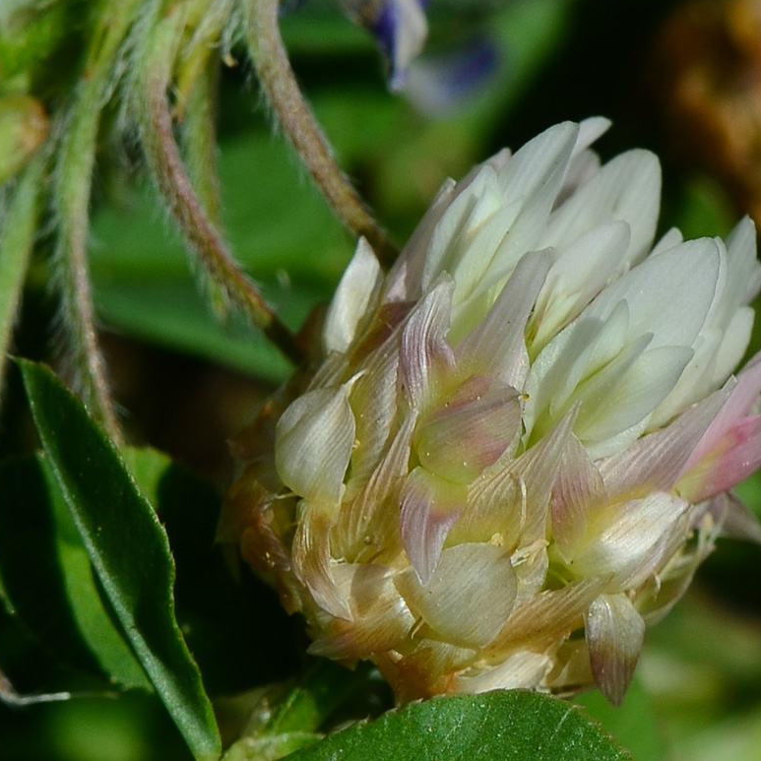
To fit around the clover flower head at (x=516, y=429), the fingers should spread 1.8 cm.
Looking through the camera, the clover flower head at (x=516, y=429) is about 8.8 cm away.
